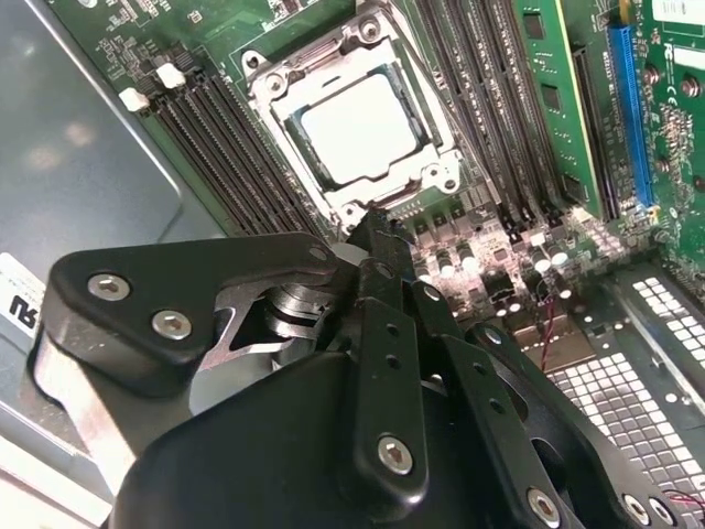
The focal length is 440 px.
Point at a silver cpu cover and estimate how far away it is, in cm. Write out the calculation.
Position in the image: (350, 110)
Opposite edges: (280, 147), (435, 92)
Size in pixels = √((435 − 280)² + (147 − 92)²) = 164 px
Actual size ≈ 7.6 cm
Depth = focal length × actual size / size in pixels = 440 × 7.6 / 164 = 20.4 cm
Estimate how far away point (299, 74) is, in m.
0.19
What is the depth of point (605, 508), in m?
0.08
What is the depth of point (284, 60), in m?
0.18
